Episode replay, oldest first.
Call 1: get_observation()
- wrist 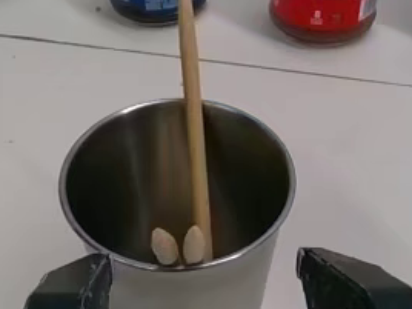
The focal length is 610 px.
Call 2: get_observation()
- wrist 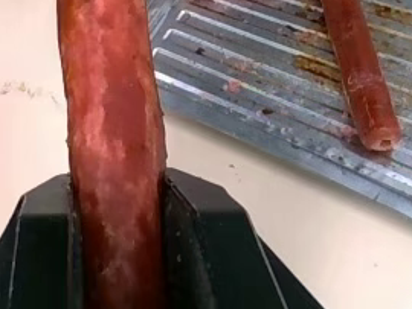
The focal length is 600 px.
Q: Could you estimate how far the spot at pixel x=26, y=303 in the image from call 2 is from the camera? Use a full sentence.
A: The range from the camera to the spot at pixel x=26, y=303 in the image from call 2 is 2.4 inches.
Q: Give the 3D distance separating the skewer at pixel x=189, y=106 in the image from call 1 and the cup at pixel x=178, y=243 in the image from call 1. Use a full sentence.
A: A straight line from the skewer at pixel x=189, y=106 in the image from call 1 to the cup at pixel x=178, y=243 in the image from call 1 would be 2.0 inches long.
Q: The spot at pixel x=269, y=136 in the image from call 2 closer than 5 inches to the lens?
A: nope
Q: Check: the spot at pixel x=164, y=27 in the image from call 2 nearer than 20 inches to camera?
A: yep
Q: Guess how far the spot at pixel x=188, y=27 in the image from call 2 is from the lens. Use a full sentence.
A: The spot at pixel x=188, y=27 in the image from call 2 appears at a camera distance of 11.2 inches.
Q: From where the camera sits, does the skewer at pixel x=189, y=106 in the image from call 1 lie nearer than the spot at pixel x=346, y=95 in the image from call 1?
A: yep
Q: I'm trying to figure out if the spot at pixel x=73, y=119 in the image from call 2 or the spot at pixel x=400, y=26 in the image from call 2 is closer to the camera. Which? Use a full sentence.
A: In the comparison between the spot at pixel x=73, y=119 in the image from call 2 and the spot at pixel x=400, y=26 in the image from call 2, the closer to the camera is the spot at pixel x=73, y=119 in the image from call 2.
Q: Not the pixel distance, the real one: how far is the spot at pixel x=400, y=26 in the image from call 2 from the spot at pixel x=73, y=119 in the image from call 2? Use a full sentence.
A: The direct distance between the spot at pixel x=400, y=26 in the image from call 2 and the spot at pixel x=73, y=119 in the image from call 2 works out to 8.3 inches.
